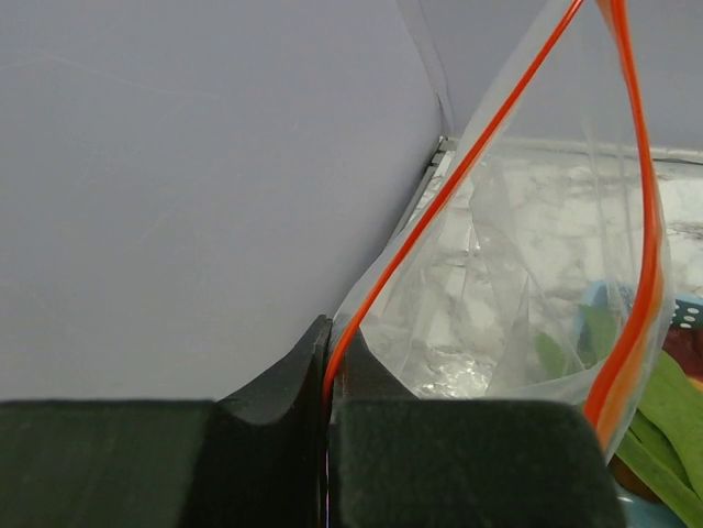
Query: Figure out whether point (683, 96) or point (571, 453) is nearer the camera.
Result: Point (571, 453), it seems.
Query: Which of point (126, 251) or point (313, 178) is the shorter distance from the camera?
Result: It's point (126, 251).
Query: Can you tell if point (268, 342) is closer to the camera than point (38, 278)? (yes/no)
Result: no
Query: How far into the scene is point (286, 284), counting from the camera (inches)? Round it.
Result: Looks like 21 inches.
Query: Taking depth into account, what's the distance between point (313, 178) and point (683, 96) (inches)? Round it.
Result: roughly 18 inches
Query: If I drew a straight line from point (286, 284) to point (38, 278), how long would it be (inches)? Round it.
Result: Roughly 10 inches.
